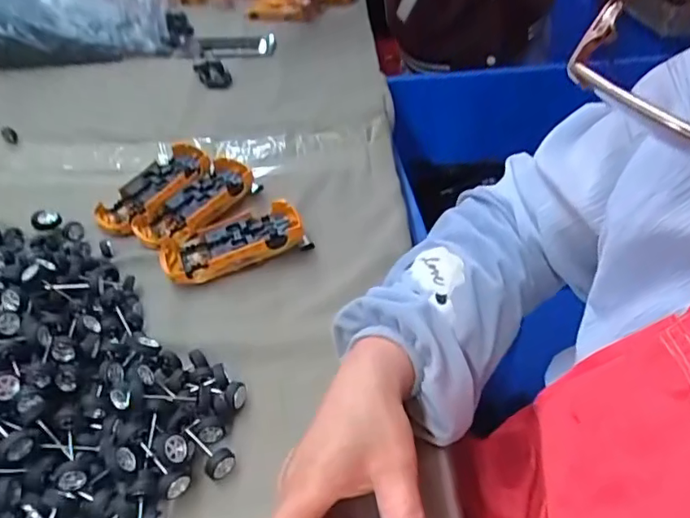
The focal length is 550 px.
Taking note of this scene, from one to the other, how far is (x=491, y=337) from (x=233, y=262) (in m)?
0.236

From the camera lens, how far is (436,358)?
32.7cm

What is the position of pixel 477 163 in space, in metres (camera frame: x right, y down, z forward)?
(0.243, -0.176, 1.007)

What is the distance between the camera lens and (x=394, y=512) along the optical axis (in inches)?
11.05

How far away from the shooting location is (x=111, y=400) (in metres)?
0.381

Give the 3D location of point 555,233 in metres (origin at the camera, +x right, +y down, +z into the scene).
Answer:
(0.139, -0.017, 0.361)

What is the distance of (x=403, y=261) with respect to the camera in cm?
41.0

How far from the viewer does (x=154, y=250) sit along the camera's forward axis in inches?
20.81

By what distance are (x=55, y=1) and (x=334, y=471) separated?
1005 millimetres

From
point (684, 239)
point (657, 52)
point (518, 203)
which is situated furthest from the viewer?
point (657, 52)

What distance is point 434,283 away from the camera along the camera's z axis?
1.218ft

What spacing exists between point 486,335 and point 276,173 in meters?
0.325

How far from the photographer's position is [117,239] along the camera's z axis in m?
0.544

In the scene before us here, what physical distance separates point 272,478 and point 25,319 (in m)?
0.211

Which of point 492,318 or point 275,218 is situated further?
point 275,218

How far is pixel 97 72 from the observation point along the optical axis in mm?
956

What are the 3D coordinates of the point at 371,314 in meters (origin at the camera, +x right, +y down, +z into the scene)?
(0.017, 0.036, 0.357)

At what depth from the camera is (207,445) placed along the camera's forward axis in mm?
378

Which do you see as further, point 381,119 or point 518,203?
point 381,119

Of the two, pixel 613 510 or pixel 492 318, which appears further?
pixel 492 318

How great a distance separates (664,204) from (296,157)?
0.471 m

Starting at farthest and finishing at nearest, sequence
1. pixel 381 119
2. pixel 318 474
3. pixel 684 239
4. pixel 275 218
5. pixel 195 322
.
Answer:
pixel 381 119
pixel 275 218
pixel 195 322
pixel 318 474
pixel 684 239

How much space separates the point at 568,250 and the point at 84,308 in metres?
0.362
